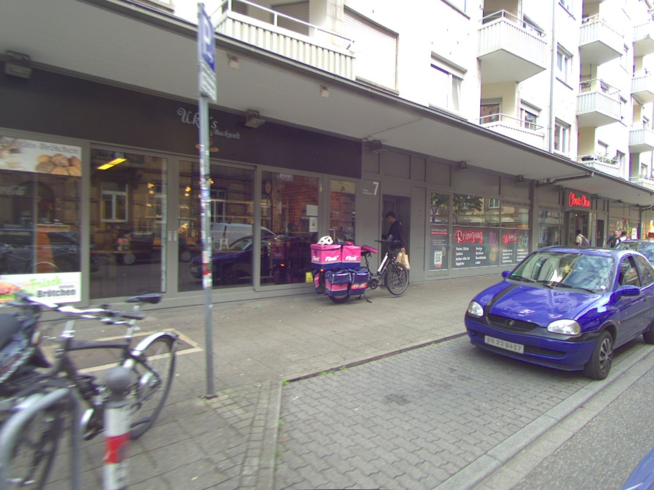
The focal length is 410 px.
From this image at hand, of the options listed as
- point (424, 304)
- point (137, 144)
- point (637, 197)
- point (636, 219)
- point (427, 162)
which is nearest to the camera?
point (137, 144)

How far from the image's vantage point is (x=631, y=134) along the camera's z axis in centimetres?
2133

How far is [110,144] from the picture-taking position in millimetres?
6092

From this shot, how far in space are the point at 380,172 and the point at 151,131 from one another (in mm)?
5146

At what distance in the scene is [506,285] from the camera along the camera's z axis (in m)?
5.25

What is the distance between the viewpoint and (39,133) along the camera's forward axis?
551 centimetres

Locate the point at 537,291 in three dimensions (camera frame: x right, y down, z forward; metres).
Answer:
(2.57, 0.54, 4.84)

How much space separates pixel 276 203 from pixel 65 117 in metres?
6.82

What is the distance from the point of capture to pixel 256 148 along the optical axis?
297 inches

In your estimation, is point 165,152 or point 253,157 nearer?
point 165,152

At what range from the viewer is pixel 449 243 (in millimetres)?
11529

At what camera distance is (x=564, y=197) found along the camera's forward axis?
1674 centimetres

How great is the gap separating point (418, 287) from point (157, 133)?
21.5 feet

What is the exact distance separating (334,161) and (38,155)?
510 cm

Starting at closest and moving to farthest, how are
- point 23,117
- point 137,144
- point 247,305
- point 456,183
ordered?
point 23,117 < point 137,144 < point 247,305 < point 456,183

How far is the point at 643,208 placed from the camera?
24.9m

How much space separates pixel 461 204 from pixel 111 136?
14.5 meters

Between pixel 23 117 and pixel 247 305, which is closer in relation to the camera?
pixel 23 117

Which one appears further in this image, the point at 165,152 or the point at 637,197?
the point at 637,197

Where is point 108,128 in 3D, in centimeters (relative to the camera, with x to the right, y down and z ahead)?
(-317, -162, 602)

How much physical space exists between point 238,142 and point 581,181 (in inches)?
571

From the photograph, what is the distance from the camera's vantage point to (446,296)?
8804mm

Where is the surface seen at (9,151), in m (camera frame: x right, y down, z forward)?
(-4.04, -1.15, 5.36)
